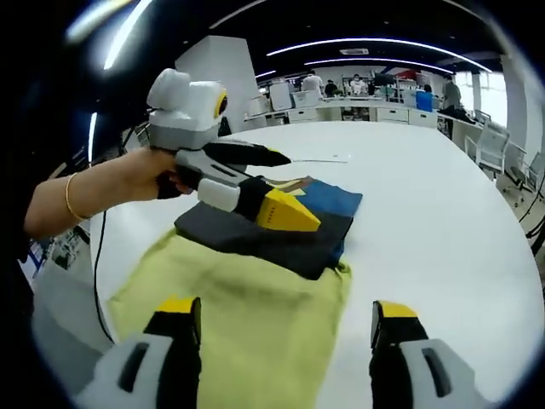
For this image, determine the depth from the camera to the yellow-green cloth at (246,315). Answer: 164 mm
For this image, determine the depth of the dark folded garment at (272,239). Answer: 244 mm
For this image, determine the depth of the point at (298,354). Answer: 124 mm
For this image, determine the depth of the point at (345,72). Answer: 4347 mm
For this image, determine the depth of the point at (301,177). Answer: 376 mm
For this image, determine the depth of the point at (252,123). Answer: 2766 mm
